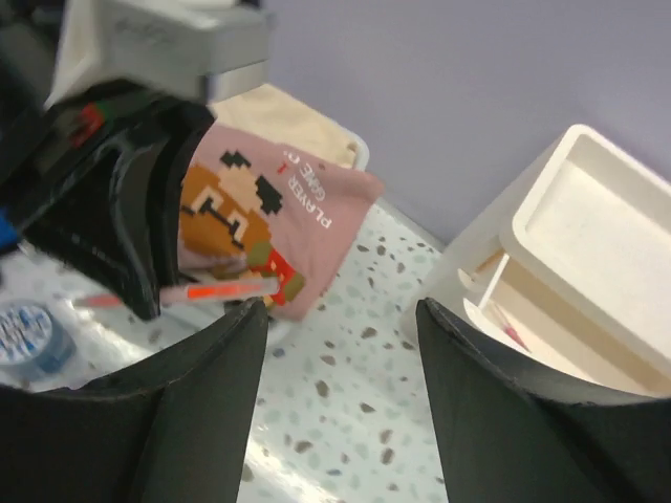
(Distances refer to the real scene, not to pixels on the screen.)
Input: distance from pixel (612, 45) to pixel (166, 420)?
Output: roughly 504 millimeters
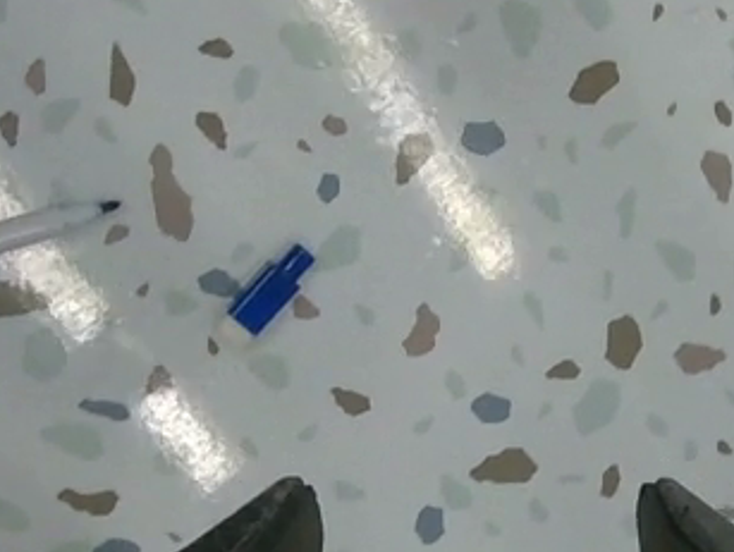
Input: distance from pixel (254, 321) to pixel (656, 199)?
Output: roughly 155 millimeters
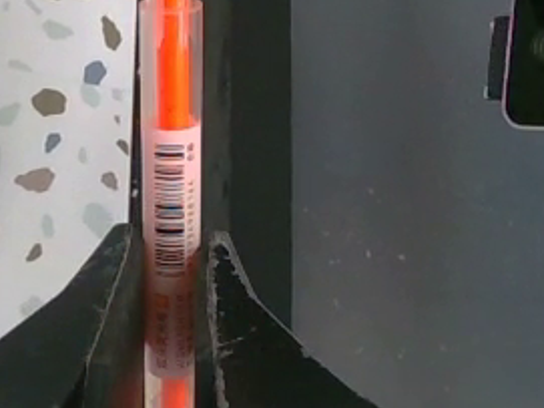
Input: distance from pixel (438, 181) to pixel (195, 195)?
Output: roughly 474 millimeters
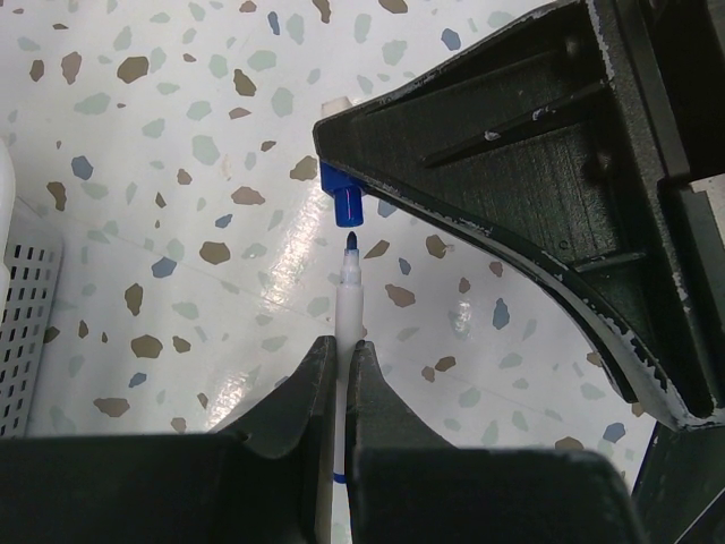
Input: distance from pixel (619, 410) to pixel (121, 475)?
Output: roughly 322 millimeters
